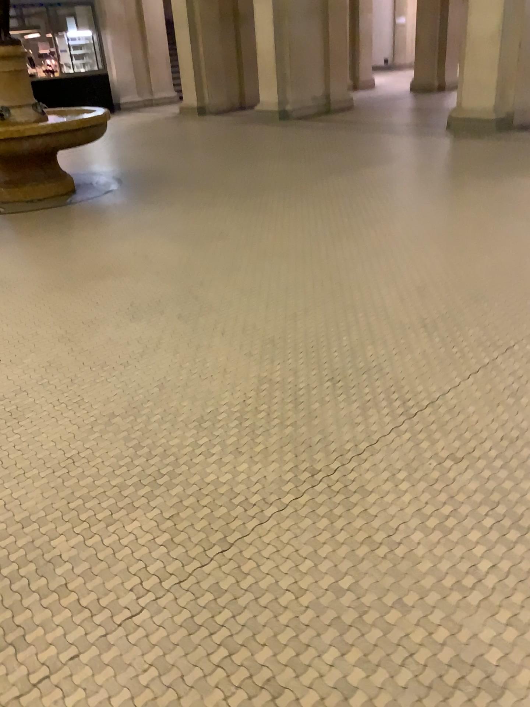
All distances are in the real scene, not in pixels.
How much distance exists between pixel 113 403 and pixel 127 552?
0.89 meters

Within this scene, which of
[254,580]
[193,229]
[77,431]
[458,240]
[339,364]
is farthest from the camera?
[193,229]

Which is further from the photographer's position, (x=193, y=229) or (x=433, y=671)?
(x=193, y=229)

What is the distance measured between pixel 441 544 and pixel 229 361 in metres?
1.38

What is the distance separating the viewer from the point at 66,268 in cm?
426

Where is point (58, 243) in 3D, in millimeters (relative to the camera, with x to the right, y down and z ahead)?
(-1692, -844, 4824)

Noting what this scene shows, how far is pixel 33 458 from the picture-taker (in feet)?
7.32

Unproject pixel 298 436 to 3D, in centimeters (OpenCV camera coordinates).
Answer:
(13, 34, 224)

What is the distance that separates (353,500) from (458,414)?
64 cm

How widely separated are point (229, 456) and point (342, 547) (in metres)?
0.59

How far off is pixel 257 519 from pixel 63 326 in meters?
1.96

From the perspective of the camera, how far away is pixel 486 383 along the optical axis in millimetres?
2463

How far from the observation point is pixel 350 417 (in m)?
2.32

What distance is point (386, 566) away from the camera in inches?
65.6

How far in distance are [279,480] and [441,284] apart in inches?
76.9

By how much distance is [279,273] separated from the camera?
3.82 m

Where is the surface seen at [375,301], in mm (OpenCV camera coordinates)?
(632, -253, 3324)

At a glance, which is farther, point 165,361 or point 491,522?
point 165,361

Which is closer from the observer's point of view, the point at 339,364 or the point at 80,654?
the point at 80,654

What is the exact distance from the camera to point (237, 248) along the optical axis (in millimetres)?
4340

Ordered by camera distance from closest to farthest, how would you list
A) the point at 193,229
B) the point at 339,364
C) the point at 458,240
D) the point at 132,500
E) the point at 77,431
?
the point at 132,500, the point at 77,431, the point at 339,364, the point at 458,240, the point at 193,229

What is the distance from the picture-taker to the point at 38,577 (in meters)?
1.72

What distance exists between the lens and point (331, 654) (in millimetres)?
1441
